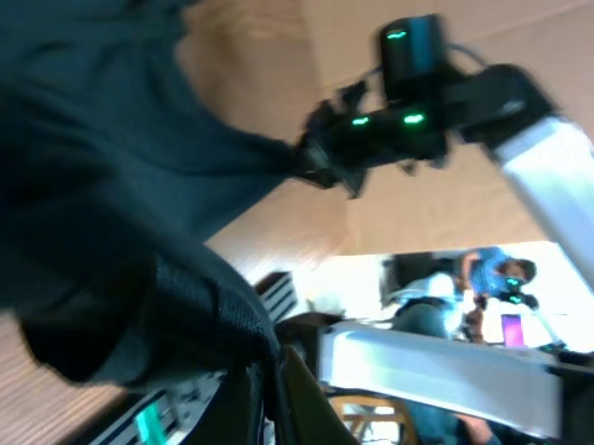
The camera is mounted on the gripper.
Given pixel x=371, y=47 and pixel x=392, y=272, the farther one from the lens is pixel x=392, y=272.
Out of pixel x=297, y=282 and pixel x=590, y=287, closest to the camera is pixel x=590, y=287.
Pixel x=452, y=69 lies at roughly 0.36m from the camera.
